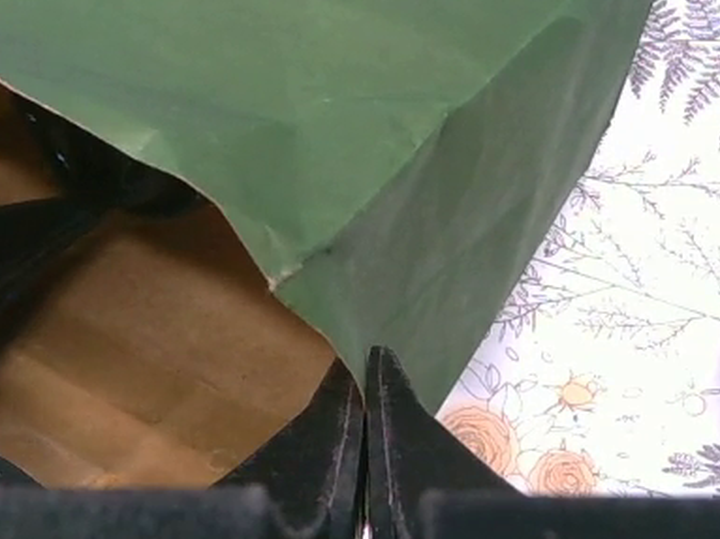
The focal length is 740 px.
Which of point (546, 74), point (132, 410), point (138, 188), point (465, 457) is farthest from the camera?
point (138, 188)

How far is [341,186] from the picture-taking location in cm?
10.8

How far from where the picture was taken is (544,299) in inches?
13.30

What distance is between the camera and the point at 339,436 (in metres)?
0.10

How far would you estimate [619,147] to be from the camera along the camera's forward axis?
13.29 inches

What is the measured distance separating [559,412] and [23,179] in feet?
0.78

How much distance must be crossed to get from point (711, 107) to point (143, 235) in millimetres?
252

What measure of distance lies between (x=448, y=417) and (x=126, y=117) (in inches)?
10.39

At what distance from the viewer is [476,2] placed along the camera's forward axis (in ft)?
0.47

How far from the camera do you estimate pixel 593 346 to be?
0.33 metres

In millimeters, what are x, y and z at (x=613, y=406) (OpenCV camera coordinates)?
(112, 60, 322)

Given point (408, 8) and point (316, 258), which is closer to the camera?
point (316, 258)

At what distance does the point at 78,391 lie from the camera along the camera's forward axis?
213 mm

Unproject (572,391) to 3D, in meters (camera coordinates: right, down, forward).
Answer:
(0.095, 0.055, 0.329)

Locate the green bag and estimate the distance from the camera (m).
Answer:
[245, 2], 0.133 m

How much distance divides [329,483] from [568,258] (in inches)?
10.83

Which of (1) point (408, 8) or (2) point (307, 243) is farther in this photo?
(1) point (408, 8)

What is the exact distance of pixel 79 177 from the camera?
0.24 m
